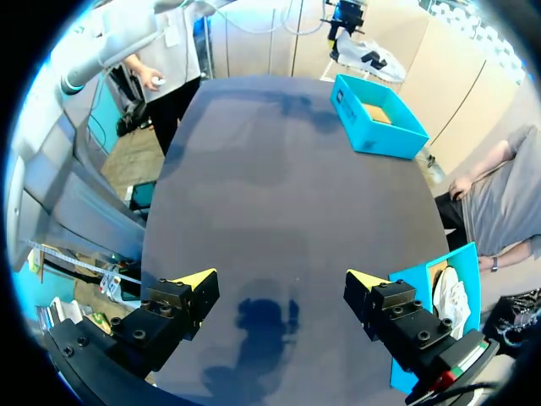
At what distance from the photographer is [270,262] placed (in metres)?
0.385

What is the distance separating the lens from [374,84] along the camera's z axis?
1.993 ft

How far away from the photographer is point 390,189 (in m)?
0.504

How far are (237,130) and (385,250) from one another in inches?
23.28

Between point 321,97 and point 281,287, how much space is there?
78.4 cm

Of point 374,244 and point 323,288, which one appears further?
point 374,244

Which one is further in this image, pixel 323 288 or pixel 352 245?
pixel 352 245

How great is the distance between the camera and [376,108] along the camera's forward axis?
2.341ft

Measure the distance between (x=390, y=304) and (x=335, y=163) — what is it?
0.505 metres

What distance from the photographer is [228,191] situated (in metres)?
0.452

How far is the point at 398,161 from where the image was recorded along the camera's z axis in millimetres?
569

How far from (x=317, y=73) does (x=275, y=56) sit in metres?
0.541

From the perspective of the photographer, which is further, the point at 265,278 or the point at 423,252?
the point at 423,252

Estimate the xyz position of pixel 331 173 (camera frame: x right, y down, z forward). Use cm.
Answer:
(14.5, -10.1, 50.4)

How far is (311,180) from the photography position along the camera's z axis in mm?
487

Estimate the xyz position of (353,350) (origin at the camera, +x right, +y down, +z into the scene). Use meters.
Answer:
(0.170, 0.341, 0.299)

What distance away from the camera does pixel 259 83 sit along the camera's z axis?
72.7 cm

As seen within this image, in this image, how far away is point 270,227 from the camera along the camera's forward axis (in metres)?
0.420

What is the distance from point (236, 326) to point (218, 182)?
36.7 cm

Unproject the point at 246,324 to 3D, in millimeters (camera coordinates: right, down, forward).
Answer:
(-78, 250, 319)

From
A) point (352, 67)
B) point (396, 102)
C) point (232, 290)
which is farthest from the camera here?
point (396, 102)

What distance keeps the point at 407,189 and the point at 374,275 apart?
0.338 m

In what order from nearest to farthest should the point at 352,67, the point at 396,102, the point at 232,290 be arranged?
the point at 232,290, the point at 352,67, the point at 396,102
